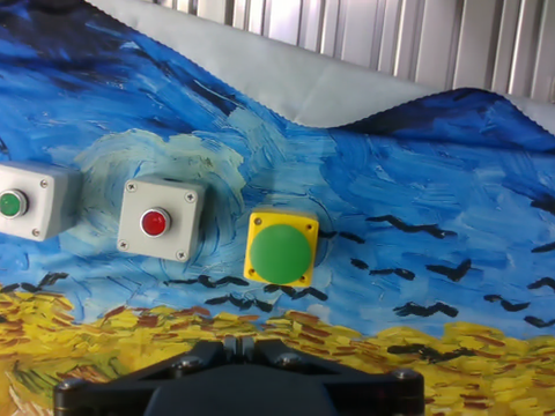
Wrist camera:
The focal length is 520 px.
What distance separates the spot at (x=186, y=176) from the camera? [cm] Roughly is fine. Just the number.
58

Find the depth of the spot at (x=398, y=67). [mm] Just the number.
557

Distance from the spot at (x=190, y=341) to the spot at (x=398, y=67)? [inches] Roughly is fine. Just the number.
15

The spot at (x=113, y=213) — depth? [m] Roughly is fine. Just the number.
0.59

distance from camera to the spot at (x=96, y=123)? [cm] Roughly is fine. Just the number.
57

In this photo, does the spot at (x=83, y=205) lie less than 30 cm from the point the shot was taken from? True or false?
False.

